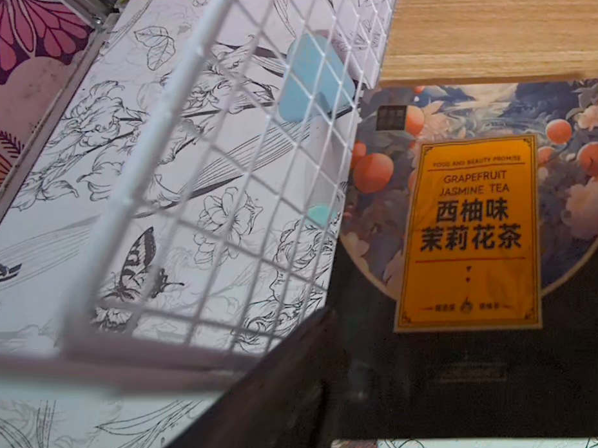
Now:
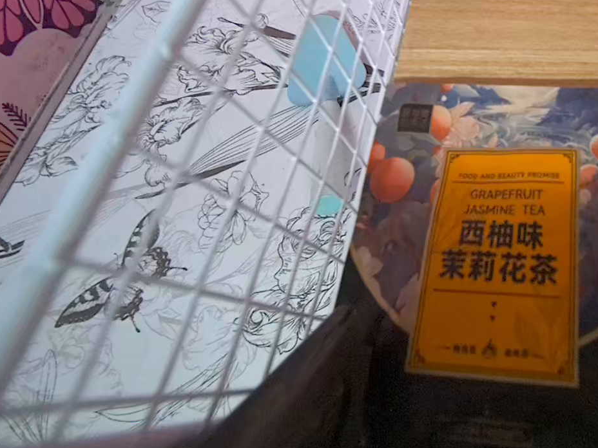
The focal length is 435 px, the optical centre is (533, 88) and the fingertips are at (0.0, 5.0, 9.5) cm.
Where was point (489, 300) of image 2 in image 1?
[464, 265]
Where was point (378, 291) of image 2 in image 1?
[366, 268]
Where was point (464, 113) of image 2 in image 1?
[435, 111]
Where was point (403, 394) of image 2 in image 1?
[394, 351]
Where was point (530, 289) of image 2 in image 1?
[498, 253]
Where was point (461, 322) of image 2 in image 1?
[440, 285]
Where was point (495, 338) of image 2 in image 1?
[470, 296]
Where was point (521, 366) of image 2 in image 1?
[493, 316]
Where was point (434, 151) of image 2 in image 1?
[410, 145]
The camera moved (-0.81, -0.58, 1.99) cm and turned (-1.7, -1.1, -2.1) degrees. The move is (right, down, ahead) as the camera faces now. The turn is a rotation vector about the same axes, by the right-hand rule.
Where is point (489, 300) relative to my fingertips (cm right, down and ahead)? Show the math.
Same point in image 1: (464, 265)
Lens distortion: small
Without the rotation = (464, 265) rotated by (1.7, 1.1, 2.1) degrees = (467, 247)
Disparity in y = 247 − 300 = -53 px
Pixels from centre = 247 − 88 = 159 px
Depth = (focal length × move down − pixels from centre × move ahead) ÷ disparity = (435 × (-0.58) − 159 × 1.99) ÷ (-53) = (-252.3 − 316.41) ÷ (-53) = -568.71 ÷ (-53) = 10.7 cm
Right of the camera ≈ -1.1 cm
Down from the camera ≈ 4.9 cm
From the fingertips = (right, down, depth) − fingertips = (-1.1, 4.9, 10.7) − (0.0, 5.0, 9.5) = (-1.1, -0.1, 1.2) cm
Between the fingers? maybe
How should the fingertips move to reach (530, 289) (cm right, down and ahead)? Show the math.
Same point in image 1: (498, 253)
Lens distortion: small
Without the rotation = (498, 253) rotated by (1.7, 1.1, 2.1) degrees = (501, 237)
Disparity in y = 237 − 289 = -52 px
Pixels from centre = 237 − 88 = 149 px
Depth = (focal length × move down − pixels from centre × move ahead) ÷ disparity = (435 × (-0.58) − 149 × 1.99) ÷ (-52) = (-252.3 − 296.51) ÷ (-52) = -548.81 ÷ (-52) = 10.6 cm
Right of the camera ≈ -0.1 cm
Down from the camera ≈ 4.6 cm
From the fingertips = (right, down, depth) − fingertips = (-0.1, 4.6, 10.6) − (0.0, 5.0, 9.5) = (-0.1, -0.4, 1.1) cm
Between the fingers? maybe
